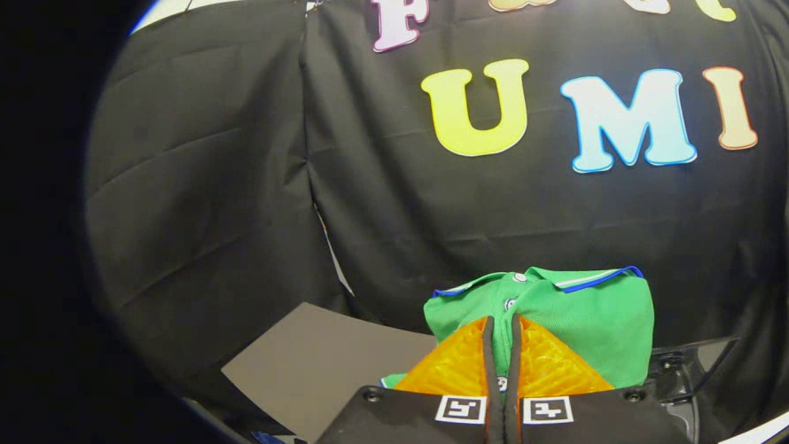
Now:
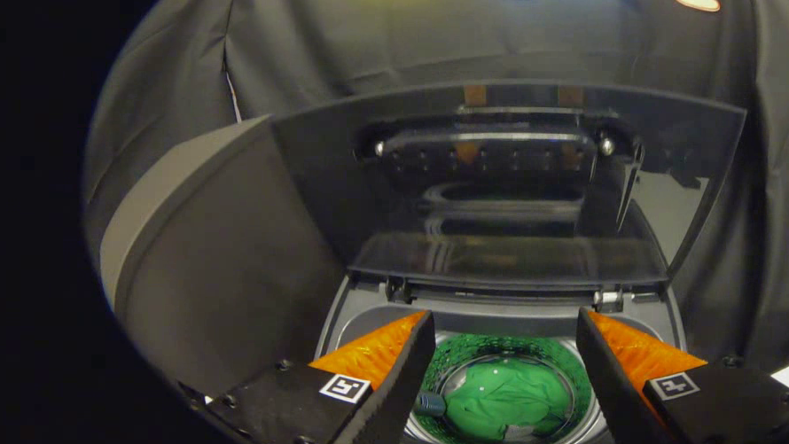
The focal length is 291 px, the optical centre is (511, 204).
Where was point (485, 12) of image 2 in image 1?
[565, 187]
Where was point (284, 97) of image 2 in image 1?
[380, 244]
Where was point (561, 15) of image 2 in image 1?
[629, 188]
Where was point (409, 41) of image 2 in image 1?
[500, 212]
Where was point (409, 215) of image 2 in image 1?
hidden
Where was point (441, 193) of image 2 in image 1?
hidden
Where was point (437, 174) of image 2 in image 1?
hidden
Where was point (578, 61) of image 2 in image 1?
[643, 229]
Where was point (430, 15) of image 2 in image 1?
[518, 189]
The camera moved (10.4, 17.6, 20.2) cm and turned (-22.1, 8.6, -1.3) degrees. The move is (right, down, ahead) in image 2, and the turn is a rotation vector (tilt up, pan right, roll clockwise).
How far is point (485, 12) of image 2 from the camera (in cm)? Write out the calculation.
Same point in image 1: (565, 187)
Lens distortion: too large to triangulate
Depth by eye ≈ 54.9 cm
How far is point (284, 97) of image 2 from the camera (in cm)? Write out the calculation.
Same point in image 1: (380, 244)
Lens distortion: too large to triangulate
Depth by eye ≈ 62.8 cm
